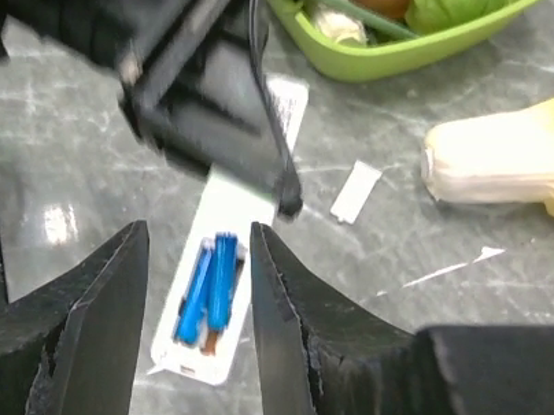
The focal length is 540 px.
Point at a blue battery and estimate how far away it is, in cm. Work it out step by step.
Position in the image: (222, 284)
Edge pixels: (215, 331), (229, 234)
Apparent span = sqrt((229 - 215)^2 + (331 - 234)^2) = 98 px
Physical span ≈ 4.2 cm
Depth = focal length * physical span / apparent span = 540 * 4.2 / 98 = 23.1 cm
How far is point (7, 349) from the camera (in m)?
0.062
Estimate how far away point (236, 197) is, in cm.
25.3
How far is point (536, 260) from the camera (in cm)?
47.1
